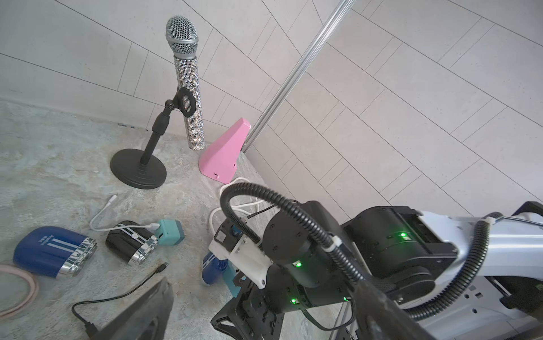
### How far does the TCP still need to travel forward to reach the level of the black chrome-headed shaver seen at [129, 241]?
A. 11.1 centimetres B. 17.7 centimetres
B. 17.7 centimetres

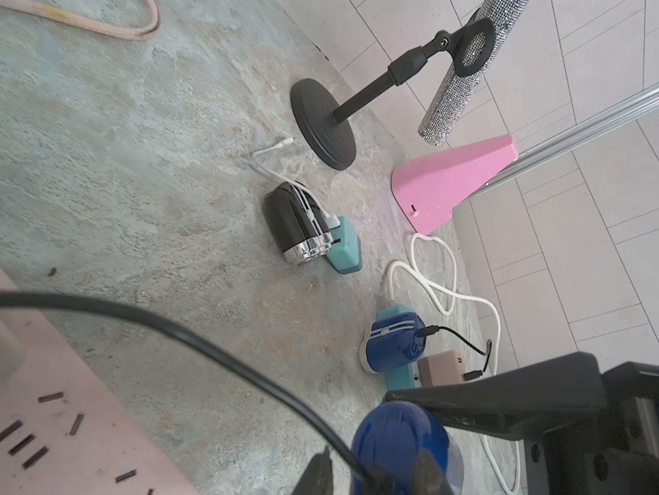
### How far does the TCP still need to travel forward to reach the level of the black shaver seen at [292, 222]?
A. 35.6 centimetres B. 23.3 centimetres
B. 23.3 centimetres

